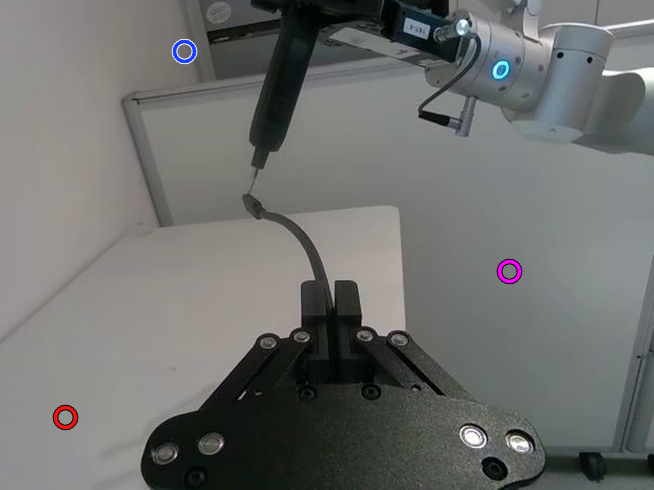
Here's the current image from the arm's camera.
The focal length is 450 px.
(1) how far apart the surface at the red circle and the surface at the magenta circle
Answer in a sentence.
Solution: I get 85.3 cm.
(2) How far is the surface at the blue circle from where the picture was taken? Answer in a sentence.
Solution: It's 121.4 cm away.
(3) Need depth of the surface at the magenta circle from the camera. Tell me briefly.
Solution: Roughly 97.1 cm.
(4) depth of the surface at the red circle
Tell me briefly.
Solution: About 43.5 cm.
